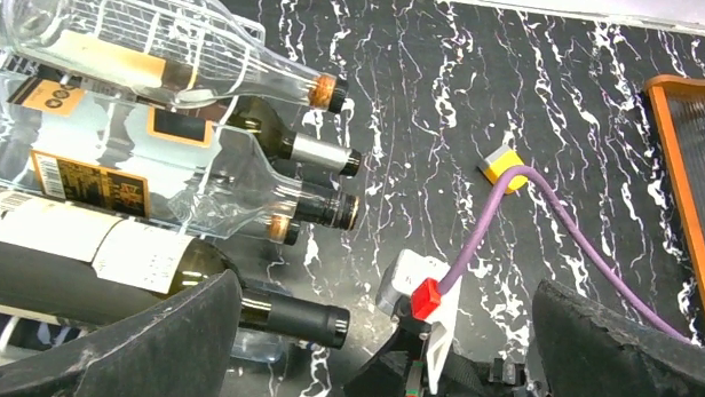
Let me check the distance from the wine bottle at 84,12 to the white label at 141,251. It comes to 21.4 cm.
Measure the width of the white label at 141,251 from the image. Probably around 4.7 cm.
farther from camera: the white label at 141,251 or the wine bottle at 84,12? The wine bottle is more distant.
